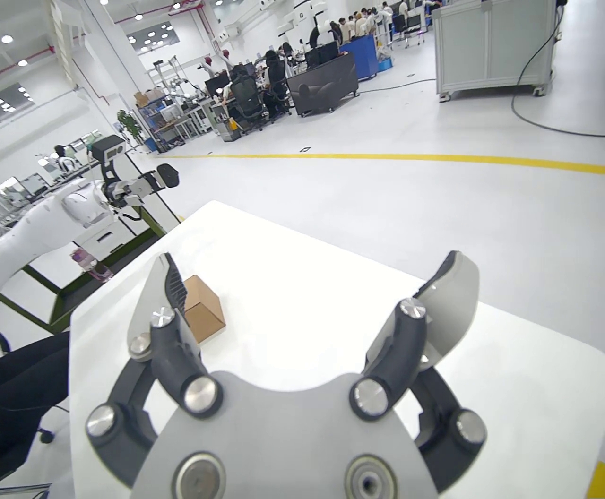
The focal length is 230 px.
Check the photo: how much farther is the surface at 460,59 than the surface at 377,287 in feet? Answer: 5.6 ft farther.
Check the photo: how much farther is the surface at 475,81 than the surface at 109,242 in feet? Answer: 2.2 ft farther.
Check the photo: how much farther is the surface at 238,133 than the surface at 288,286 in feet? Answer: 9.5 ft farther.
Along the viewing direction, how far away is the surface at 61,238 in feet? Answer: Maybe 1.6 ft.
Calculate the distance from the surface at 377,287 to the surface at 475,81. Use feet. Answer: Roughly 9.6 ft.
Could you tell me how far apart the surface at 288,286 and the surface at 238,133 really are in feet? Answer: ~11.3 ft
